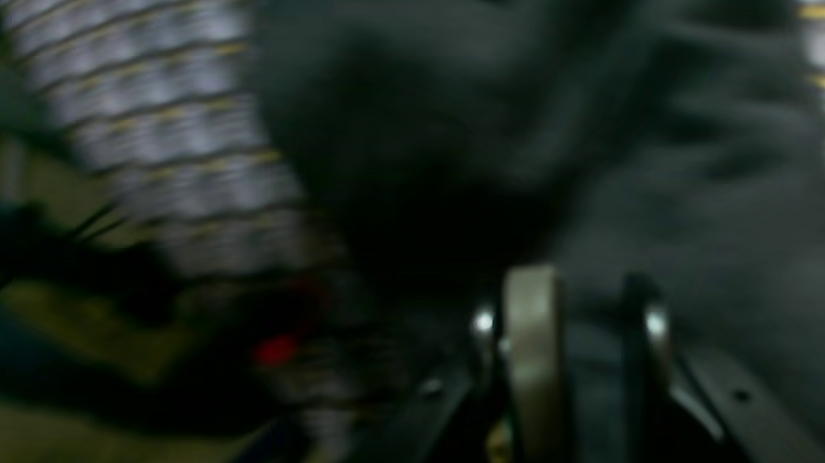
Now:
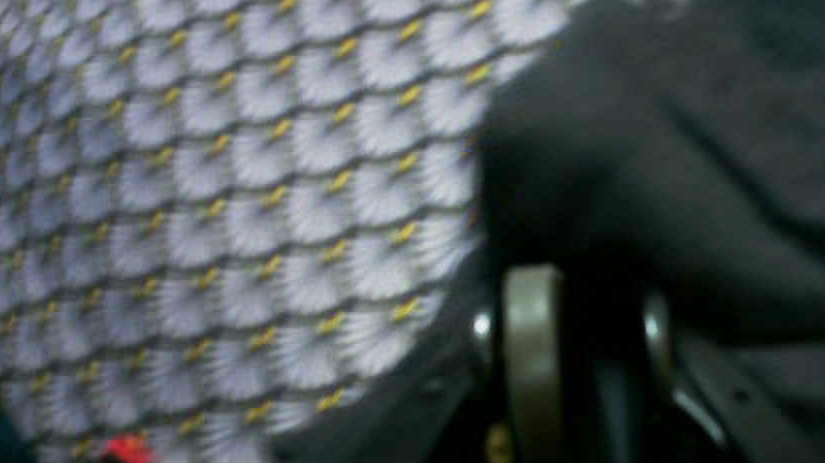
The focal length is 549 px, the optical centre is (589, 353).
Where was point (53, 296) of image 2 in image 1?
[225, 150]
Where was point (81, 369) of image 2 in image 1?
[252, 218]
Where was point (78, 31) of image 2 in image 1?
out of view
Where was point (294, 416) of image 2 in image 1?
hidden
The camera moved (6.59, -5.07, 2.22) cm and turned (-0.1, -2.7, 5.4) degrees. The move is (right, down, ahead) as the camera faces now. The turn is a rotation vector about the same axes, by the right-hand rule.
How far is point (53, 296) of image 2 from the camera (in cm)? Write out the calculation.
Match in image 1: (225, 150)
Lens distortion: small
Corrected for the turn = (225, 150) rotated by (0.1, 2.7, -5.4) degrees = (244, 188)
Shift in x = 244 - 53 = 191 px
Pixels from centre = 244 - 589 = -345 px
Depth = (focal length * move right - pixels from centre * move ahead) / shift = (549 * 6.59 - (-345) * 2.22) / 191 = (3617.91 - (-765.9)) / 191 = 4383.81 / 191 = 23.0 cm
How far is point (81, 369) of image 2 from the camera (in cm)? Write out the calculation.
Match in image 1: (252, 218)
Lens distortion: small
Corrected for the turn = (252, 218) rotated by (0.1, 2.7, -5.4) degrees = (276, 251)
Shift in x = 276 - 81 = 195 px
Pixels from centre = 276 - 589 = -313 px
Depth = (focal length * move right - pixels from centre * move ahead) / shift = (549 * 6.59 - (-313) * 2.22) / 195 = (3617.91 - (-694.86)) / 195 = 4312.77 / 195 = 22.1 cm
